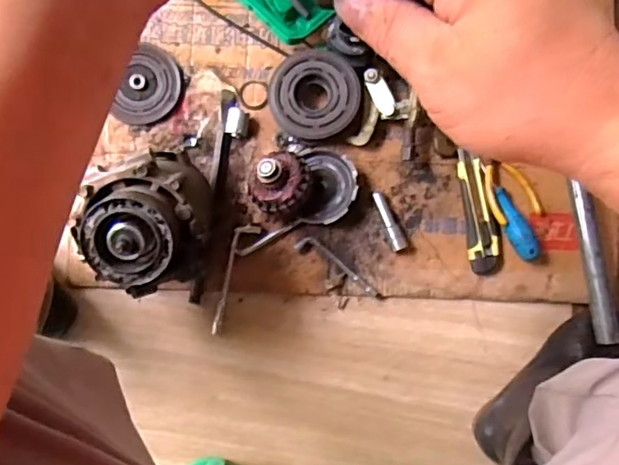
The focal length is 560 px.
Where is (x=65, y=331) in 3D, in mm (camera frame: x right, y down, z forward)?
(-301, 122, 693)

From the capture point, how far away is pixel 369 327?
0.715 m

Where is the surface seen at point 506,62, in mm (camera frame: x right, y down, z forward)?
(65, -56, 186)

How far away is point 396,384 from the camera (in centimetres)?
70.8

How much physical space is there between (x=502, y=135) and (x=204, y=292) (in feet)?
1.829

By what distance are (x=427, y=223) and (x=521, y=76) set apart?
545 millimetres

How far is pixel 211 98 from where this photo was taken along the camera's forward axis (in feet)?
2.424

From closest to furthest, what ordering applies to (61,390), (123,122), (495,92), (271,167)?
(495,92)
(61,390)
(271,167)
(123,122)

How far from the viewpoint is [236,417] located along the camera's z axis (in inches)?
27.61

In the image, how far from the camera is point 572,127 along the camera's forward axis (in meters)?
0.188

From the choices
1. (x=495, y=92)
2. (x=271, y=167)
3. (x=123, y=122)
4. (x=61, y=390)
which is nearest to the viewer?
(x=495, y=92)

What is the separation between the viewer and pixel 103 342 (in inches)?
28.07

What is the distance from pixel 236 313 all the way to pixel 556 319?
408 millimetres

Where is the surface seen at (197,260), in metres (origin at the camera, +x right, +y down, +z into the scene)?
(-0.119, 0.030, 0.597)

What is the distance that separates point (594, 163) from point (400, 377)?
1.828ft

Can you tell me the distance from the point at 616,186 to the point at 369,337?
542mm

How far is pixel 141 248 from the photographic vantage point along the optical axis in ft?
1.764

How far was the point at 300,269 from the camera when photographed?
708mm

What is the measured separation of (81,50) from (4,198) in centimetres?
5.6

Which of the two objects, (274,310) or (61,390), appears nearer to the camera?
(61,390)

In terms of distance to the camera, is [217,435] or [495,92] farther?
[217,435]

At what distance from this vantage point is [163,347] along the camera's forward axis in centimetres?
71.0

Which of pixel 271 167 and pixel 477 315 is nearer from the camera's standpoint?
pixel 271 167
